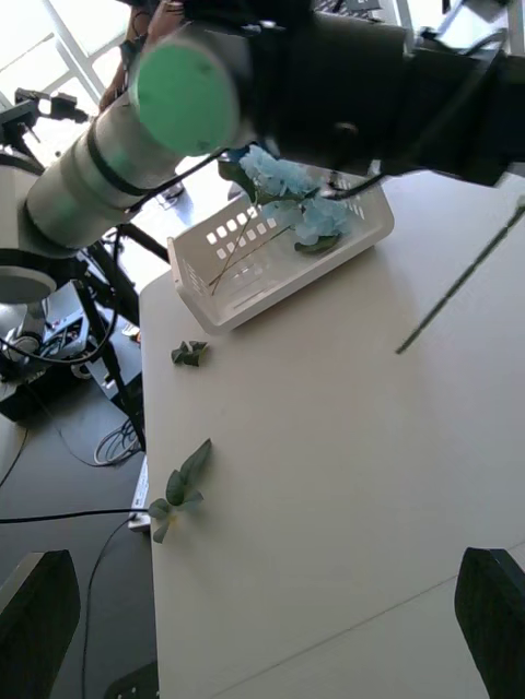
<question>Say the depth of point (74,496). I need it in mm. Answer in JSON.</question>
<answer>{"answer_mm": 1832}</answer>
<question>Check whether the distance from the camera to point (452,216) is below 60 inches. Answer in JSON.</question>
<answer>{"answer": true}</answer>
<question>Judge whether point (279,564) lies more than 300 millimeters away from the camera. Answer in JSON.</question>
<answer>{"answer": true}</answer>
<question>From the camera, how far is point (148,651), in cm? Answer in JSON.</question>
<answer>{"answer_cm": 122.0}</answer>
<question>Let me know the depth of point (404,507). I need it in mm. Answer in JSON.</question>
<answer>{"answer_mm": 422}</answer>
